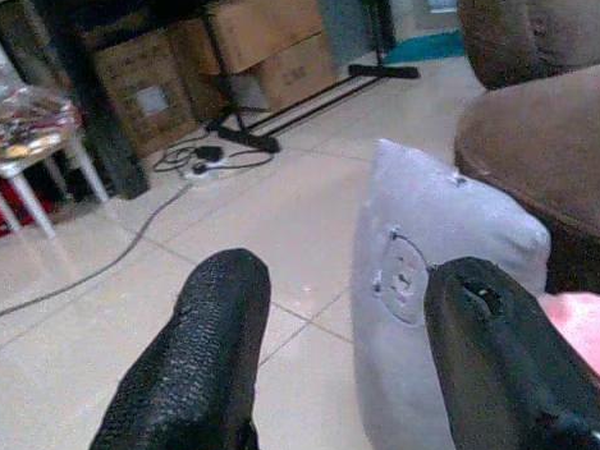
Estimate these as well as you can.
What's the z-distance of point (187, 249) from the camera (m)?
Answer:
1.31 meters.
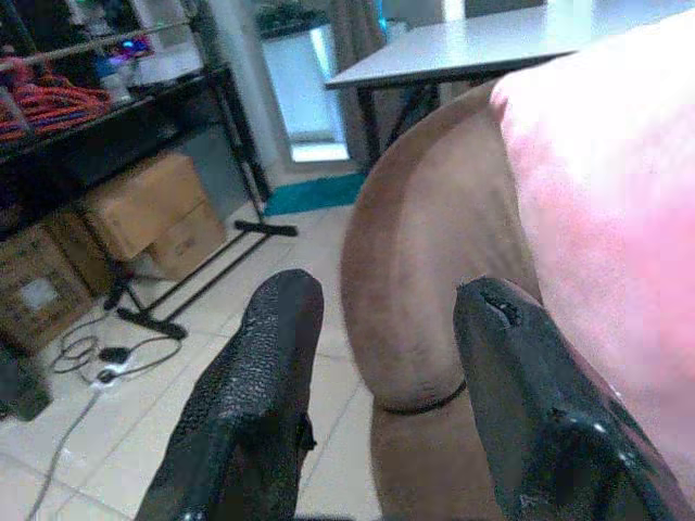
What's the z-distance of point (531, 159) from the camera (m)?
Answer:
0.35 meters.
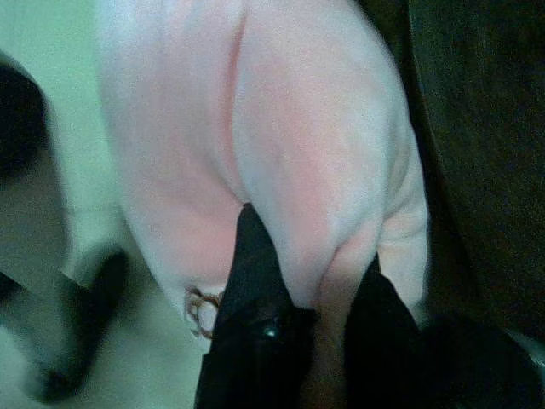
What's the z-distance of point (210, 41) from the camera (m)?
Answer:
0.08 meters.
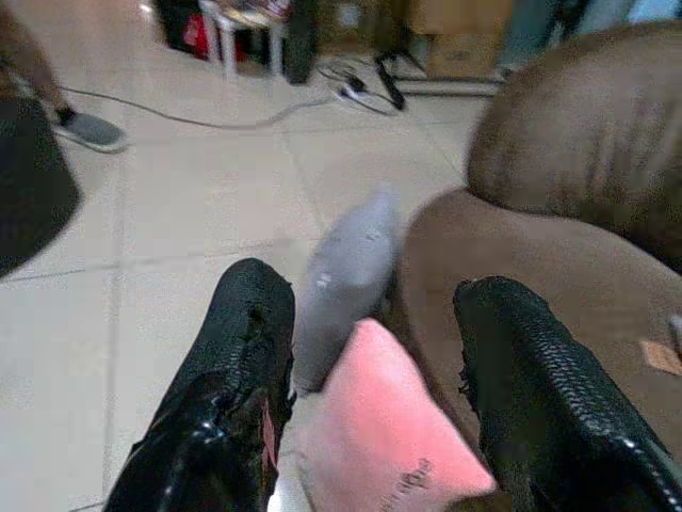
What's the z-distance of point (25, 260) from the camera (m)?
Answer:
1.12 meters.
